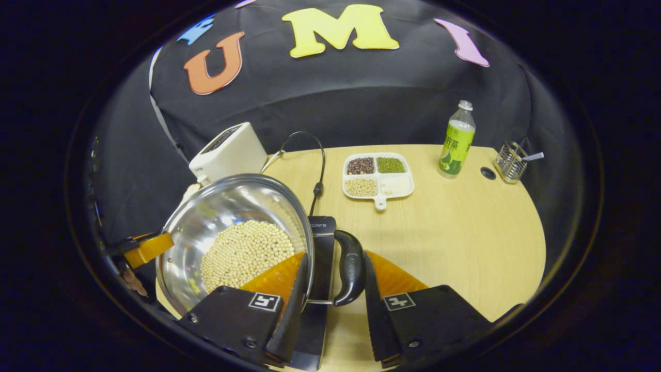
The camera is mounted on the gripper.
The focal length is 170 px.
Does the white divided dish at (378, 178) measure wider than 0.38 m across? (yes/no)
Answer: No.
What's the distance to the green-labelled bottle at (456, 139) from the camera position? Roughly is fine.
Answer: 0.26 m.
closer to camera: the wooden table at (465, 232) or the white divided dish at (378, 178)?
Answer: The wooden table.
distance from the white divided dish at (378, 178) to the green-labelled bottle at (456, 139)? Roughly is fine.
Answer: 0.21 m.
